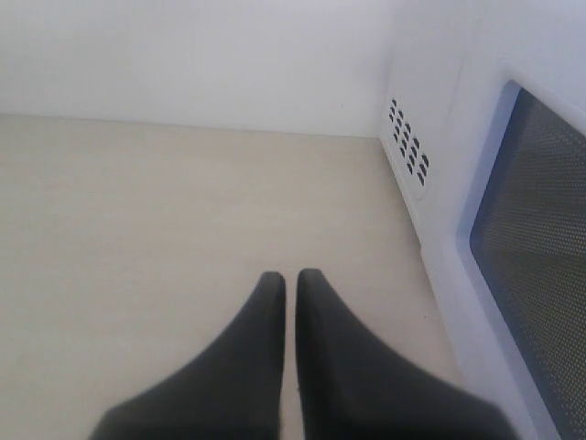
[INFO] larger camera distance the spot at pixel (164, 70) or the spot at pixel (237, 295): spot at pixel (164, 70)
[INFO] the spot at pixel (360, 122) distance from lens (metres): 0.468
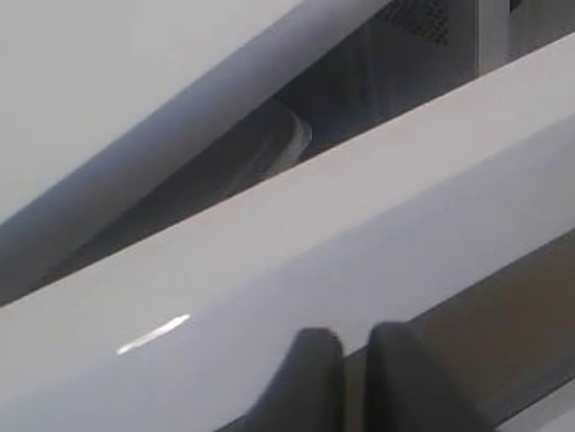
[INFO] larger camera distance the spot at pixel (372, 382) or the spot at pixel (8, 216): spot at pixel (8, 216)
[INFO] the spot at pixel (29, 104) distance from lens (metres): 0.269
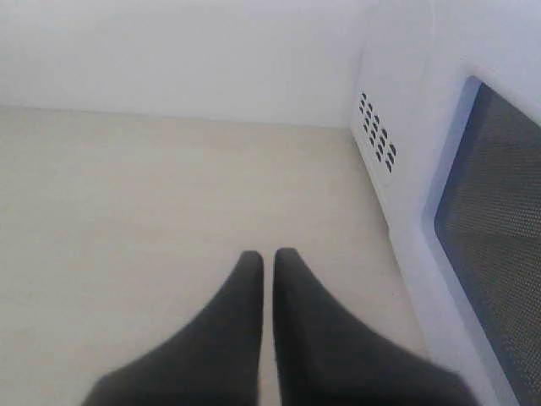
[INFO] larger camera distance the spot at pixel (63, 299) or the spot at pixel (236, 20): spot at pixel (236, 20)
[INFO] the spot at pixel (412, 77) distance from lens (metres): 0.294
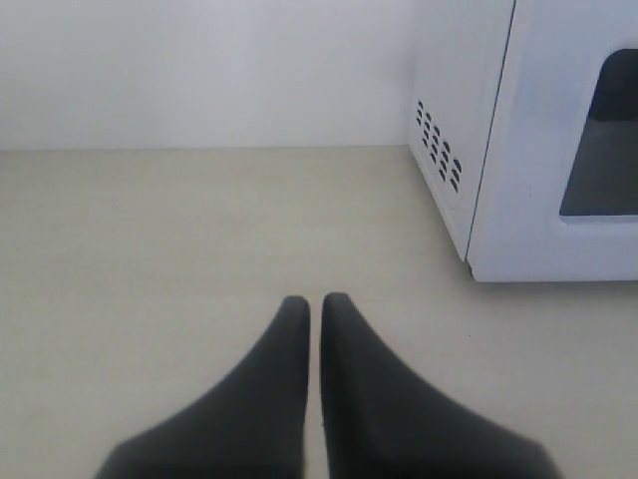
[INFO] the spot at pixel (181, 389) distance from lens (metres): 0.237
